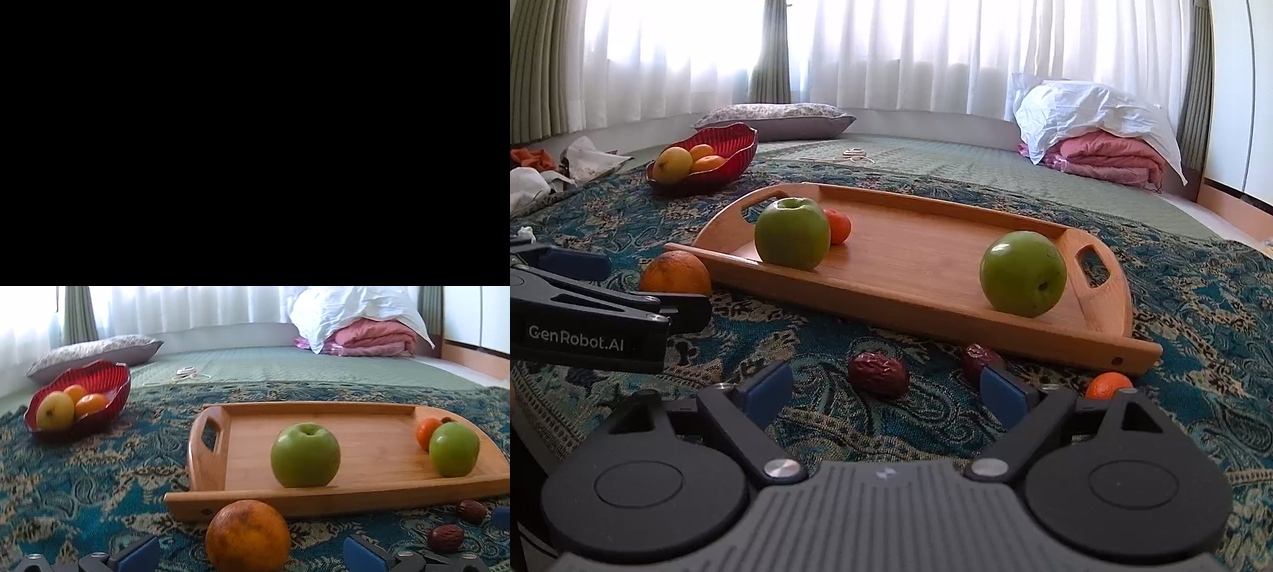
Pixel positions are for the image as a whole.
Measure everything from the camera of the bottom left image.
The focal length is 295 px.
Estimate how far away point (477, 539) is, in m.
0.185
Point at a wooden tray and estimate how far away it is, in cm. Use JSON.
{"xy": [369, 450], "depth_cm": 32.2}
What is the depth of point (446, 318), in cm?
135.7
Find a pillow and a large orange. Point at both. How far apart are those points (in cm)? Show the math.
Pillow: pixel (94, 352), depth ≈ 112.8 cm
Large orange: pixel (249, 540), depth ≈ 15.9 cm
Difference across the image ≈ 91.5 cm
Depth difference = 112.8 - 15.9 = 96.9 cm
Distance = sqrt(difference across the image^2 + depth difference^2) = sqrt(91.5^2 + 96.9^2) = 133.3 cm
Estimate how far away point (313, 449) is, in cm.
22.2
